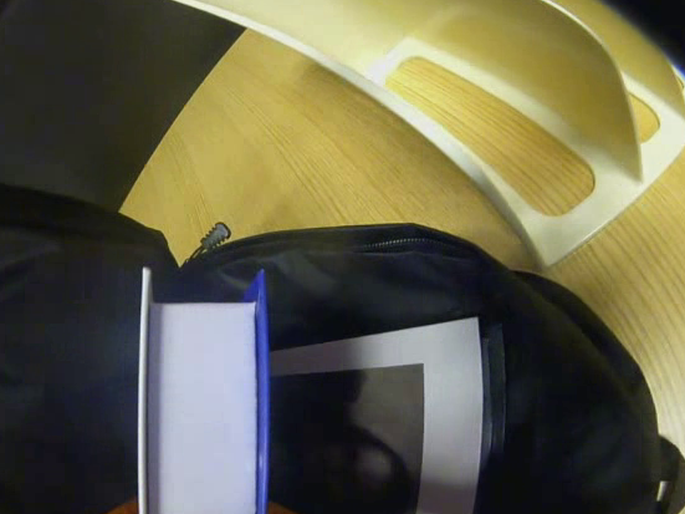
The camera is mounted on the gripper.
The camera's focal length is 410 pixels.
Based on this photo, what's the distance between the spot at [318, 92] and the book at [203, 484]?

From the spot at [318, 92] to the book at [203, 484] it is 36.2 centimeters.

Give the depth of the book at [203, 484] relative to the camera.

The book at [203, 484] has a depth from the camera of 8.9 centimeters.

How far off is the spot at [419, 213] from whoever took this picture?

From where the picture was taken, the spot at [419, 213] is about 26.0 centimeters away.

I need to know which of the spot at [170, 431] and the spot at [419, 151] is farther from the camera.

Of the spot at [170, 431] and the spot at [419, 151], the more distant from the viewpoint is the spot at [419, 151].

